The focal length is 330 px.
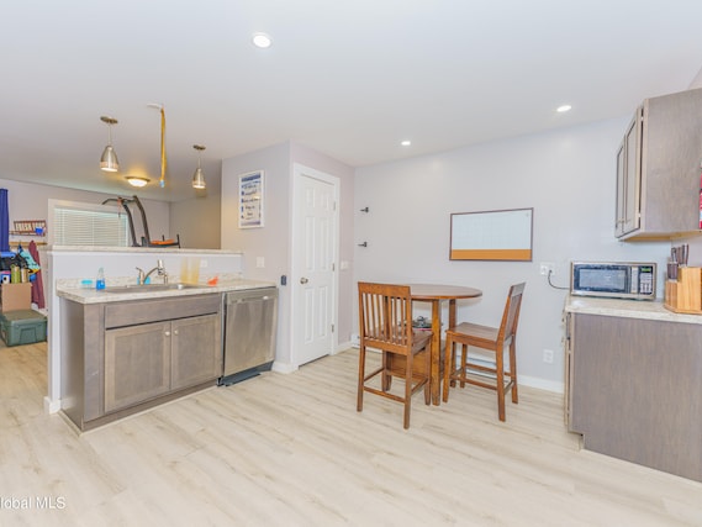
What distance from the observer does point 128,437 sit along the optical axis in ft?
6.77

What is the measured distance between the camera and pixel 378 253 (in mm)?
4094

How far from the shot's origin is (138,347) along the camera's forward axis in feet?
7.48

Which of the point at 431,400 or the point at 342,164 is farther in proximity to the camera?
the point at 342,164

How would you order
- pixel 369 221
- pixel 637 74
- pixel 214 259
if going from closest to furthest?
pixel 637 74, pixel 214 259, pixel 369 221

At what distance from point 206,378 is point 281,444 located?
41.9 inches

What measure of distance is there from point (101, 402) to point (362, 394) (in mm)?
1798

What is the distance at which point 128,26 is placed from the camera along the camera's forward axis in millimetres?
1650

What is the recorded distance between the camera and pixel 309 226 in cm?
355

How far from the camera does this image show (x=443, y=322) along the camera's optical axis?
3.64 metres

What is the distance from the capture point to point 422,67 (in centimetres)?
207

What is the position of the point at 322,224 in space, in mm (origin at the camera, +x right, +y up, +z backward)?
(-336, 456, -3763)

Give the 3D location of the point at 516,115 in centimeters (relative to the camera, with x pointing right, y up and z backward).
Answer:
(135, 122, -277)

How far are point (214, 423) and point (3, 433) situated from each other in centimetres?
133

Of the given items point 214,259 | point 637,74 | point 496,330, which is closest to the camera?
point 637,74

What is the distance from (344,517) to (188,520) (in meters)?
0.71

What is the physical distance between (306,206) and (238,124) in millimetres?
1039

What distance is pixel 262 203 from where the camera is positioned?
3471 mm

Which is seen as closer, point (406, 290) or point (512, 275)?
point (406, 290)

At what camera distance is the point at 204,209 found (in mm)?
6468

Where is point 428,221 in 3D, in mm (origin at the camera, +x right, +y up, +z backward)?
(864, 472, -3725)

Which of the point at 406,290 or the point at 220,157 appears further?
the point at 220,157

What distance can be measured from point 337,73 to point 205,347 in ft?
7.67
